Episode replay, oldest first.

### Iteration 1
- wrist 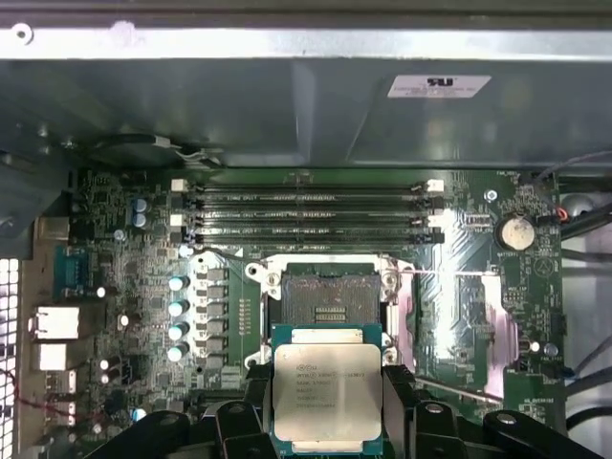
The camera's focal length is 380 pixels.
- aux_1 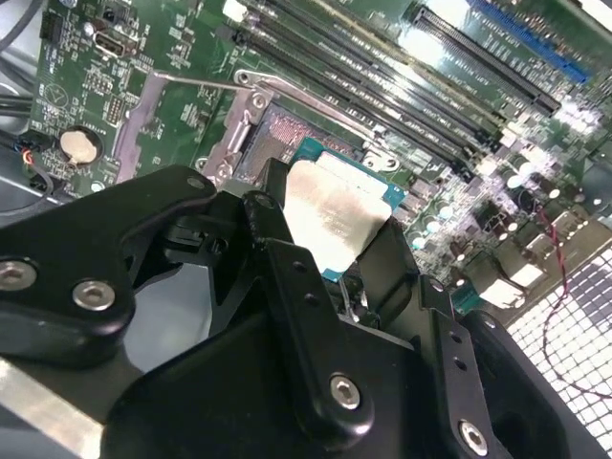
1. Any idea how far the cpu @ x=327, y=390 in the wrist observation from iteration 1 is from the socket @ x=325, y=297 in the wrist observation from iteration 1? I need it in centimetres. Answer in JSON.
{"value_cm": 8.7}
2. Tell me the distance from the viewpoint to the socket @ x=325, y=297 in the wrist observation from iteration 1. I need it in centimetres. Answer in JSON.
{"value_cm": 22.8}

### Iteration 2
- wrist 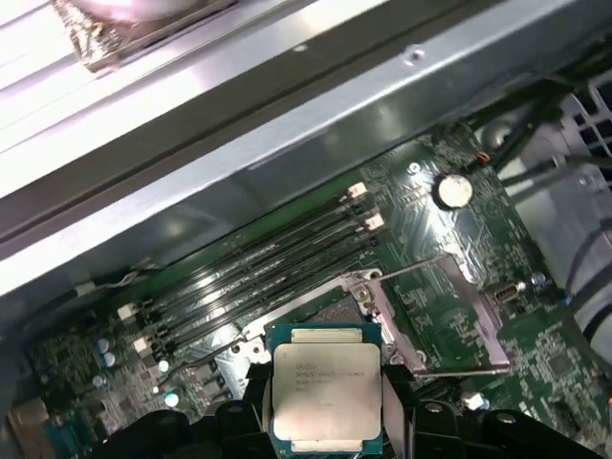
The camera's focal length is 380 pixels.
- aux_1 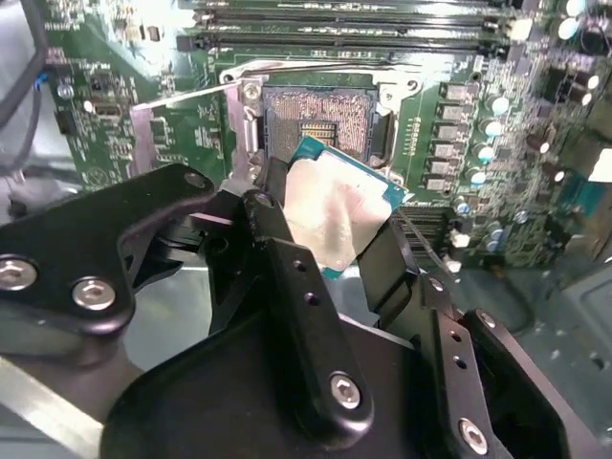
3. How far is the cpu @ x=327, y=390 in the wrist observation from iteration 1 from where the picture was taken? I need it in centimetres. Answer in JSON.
{"value_cm": 14.4}
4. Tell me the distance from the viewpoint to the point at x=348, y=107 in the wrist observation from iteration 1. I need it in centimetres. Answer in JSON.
{"value_cm": 13.4}
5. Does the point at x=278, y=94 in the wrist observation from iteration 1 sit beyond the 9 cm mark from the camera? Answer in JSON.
{"value": true}
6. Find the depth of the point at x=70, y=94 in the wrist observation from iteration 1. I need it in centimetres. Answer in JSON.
{"value_cm": 11.1}
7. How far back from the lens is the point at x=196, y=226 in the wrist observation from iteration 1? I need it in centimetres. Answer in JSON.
{"value_cm": 22.7}
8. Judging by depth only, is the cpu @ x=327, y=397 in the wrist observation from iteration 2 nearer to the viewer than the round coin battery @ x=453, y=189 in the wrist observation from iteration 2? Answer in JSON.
{"value": true}
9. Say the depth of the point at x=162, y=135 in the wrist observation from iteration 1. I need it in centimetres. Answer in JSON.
{"value_cm": 18.1}
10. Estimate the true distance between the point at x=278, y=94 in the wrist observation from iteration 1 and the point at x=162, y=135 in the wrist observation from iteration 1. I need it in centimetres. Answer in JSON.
{"value_cm": 9.0}
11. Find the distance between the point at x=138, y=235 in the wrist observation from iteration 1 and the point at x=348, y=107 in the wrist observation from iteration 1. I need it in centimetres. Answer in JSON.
{"value_cm": 16.1}
